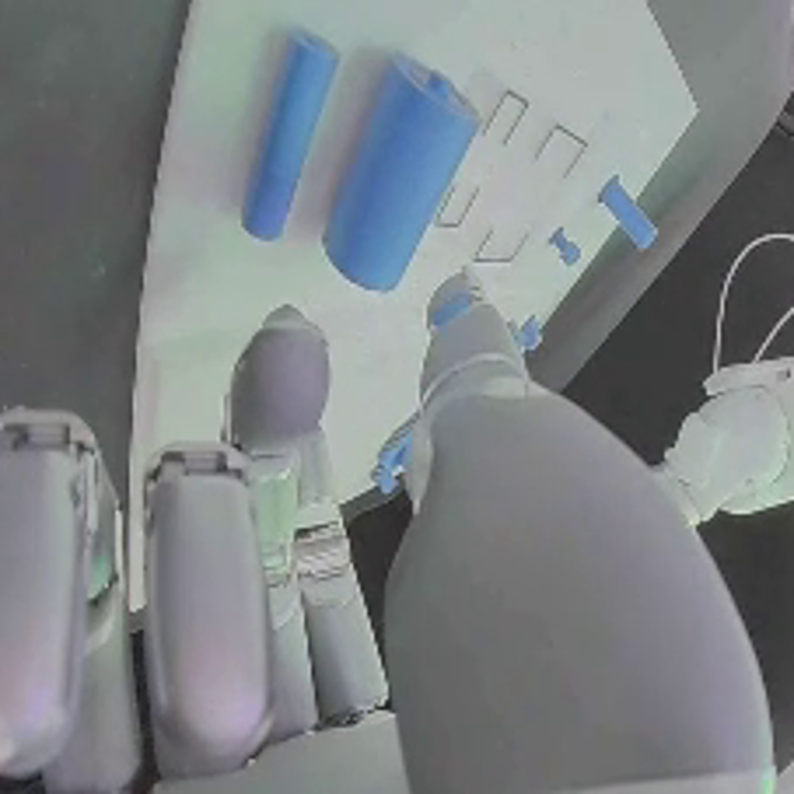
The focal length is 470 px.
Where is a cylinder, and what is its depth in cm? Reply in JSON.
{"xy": [421, 127], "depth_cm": 12.9}
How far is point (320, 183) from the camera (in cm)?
15.4
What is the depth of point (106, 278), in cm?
12.8
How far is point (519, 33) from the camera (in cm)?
15.1
